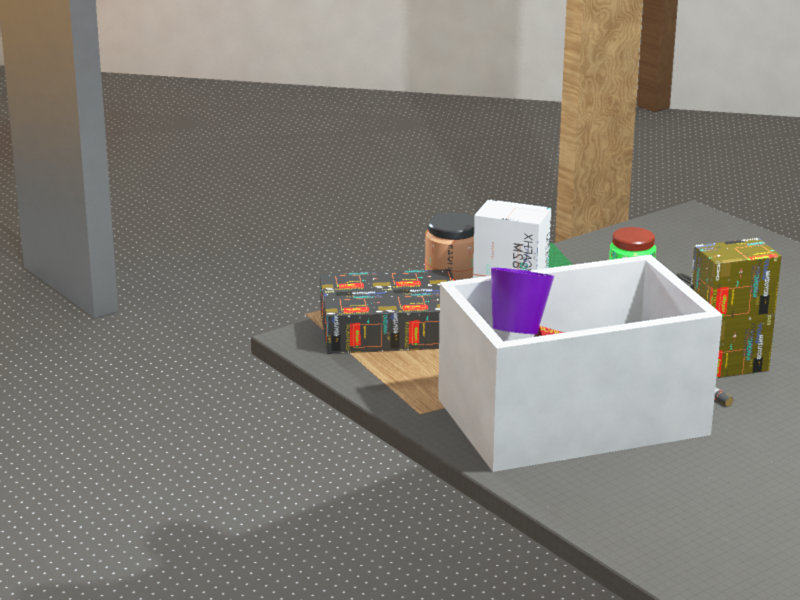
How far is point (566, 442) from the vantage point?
81.60 inches

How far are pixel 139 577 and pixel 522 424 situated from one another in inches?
50.55

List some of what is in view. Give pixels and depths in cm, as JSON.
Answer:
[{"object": "box", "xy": [740, 300], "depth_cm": 224.4}]

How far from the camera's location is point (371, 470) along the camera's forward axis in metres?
3.455

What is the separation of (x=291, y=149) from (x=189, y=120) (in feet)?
1.482

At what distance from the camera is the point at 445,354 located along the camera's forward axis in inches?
85.57

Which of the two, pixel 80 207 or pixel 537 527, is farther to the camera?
pixel 80 207

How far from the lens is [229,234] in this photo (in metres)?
4.615

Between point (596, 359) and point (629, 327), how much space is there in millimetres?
56

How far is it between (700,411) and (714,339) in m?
0.101

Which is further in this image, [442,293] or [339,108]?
[339,108]

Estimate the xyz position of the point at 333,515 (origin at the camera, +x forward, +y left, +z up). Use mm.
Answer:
(3296, 131, -426)

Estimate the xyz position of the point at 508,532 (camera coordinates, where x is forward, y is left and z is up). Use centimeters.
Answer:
(324.2, -21.1, -45.2)

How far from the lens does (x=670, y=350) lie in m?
2.067

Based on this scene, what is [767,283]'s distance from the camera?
2.246 m

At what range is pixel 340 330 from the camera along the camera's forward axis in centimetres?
233.4

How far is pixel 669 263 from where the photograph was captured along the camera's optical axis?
264.7 centimetres

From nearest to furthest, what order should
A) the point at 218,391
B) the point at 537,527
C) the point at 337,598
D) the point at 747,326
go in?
the point at 537,527
the point at 747,326
the point at 337,598
the point at 218,391
